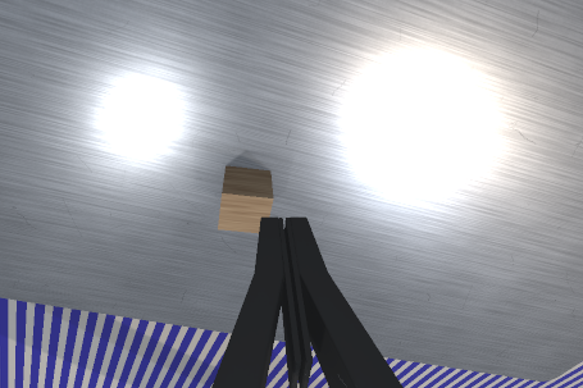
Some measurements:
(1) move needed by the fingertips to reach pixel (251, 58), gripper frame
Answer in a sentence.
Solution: Seen from the gripper's frame, the fingertips reach pixel (251, 58) by moving 8 mm to the left, 35 mm up and 65 mm forward.
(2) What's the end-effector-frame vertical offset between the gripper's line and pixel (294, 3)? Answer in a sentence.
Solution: In the eye-in-hand camera, the up/down gap between the gripper's aim and pixel (294, 3) is 56 mm up.
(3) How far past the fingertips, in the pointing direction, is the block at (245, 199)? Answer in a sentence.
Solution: Measured along the approach axis, the fingertips are short of the block at (245, 199) by 43 mm.
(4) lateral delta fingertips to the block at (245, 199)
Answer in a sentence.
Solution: The side-to-side move that centers the gripper on the block at (245, 199) is 12 mm to the left.
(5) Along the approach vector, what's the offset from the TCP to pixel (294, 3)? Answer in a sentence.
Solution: The gripper's remaining advance to be level with pixel (294, 3) is 65 mm.
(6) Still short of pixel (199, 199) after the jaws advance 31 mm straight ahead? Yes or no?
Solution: yes
